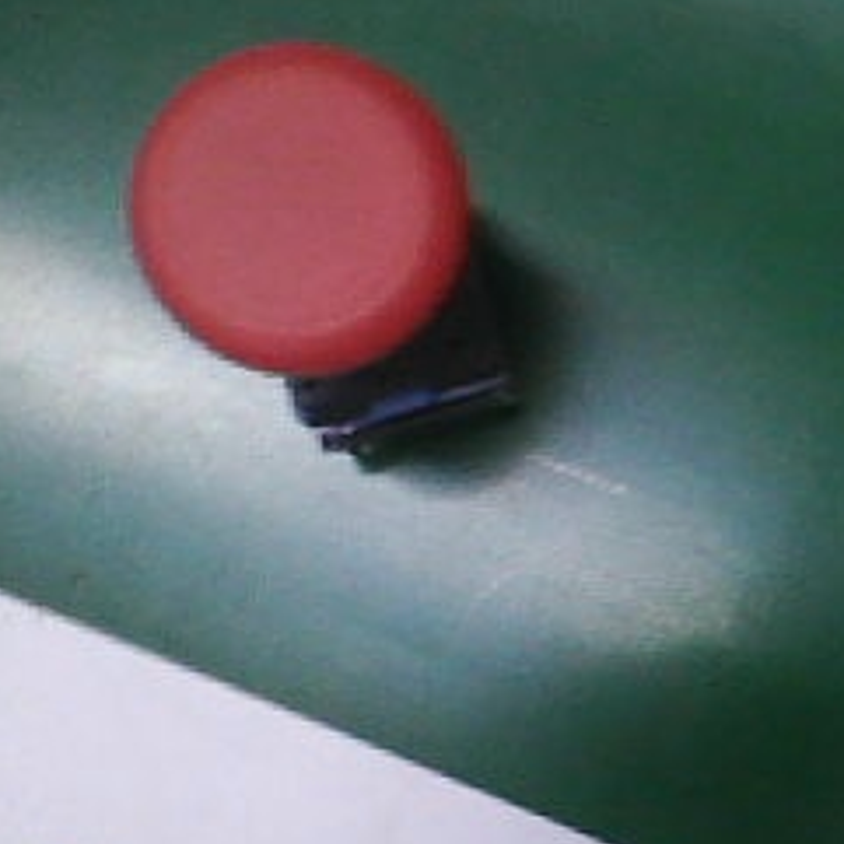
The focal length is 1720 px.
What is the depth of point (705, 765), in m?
0.259
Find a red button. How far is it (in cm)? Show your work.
Pixel: (299, 180)
Endpoints: (131, 208), (467, 208)
Apparent size = 467 − 131 = 336 px
Real size ≈ 3.4 cm
Distance = focal length × real size ÷ apparent size = 1720 × 3.4 ÷ 336 = 17.4 cm
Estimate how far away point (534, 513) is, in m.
0.262
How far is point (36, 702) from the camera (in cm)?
33.1
